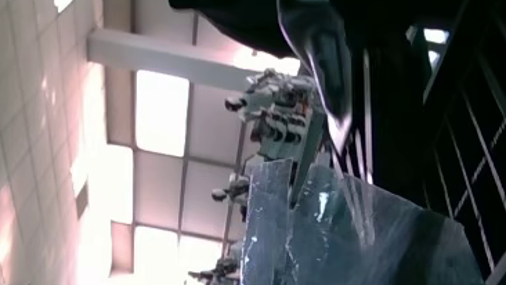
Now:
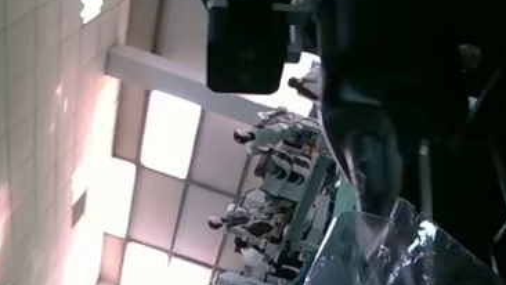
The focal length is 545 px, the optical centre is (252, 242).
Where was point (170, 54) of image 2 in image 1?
[150, 31]
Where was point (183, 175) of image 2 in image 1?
[180, 152]
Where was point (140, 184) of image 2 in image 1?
[139, 168]
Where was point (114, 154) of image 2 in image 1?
[108, 141]
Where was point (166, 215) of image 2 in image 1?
[169, 194]
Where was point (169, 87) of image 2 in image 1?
[153, 65]
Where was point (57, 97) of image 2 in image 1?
[44, 91]
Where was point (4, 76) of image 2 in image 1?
out of view
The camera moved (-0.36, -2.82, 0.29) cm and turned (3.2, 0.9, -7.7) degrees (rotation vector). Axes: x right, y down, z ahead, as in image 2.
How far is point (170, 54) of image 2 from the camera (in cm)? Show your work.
Same point in image 1: (150, 31)
Lens distortion: small
Corrected for the turn = (150, 31) rotated by (-3.2, -0.9, 7.7) degrees = (170, 53)
Disparity in y = 53 − 54 = -1 px, too small to triangulate
Depth ≈ 792.7 cm
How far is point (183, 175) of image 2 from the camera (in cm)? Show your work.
Same point in image 1: (180, 152)
Lens distortion: small
Corrected for the turn = (180, 152) rotated by (-3.2, -0.9, 7.7) degrees = (183, 173)
Disparity in y = 173 − 175 = -2 px, too small to triangulate
Depth ≈ 877.6 cm
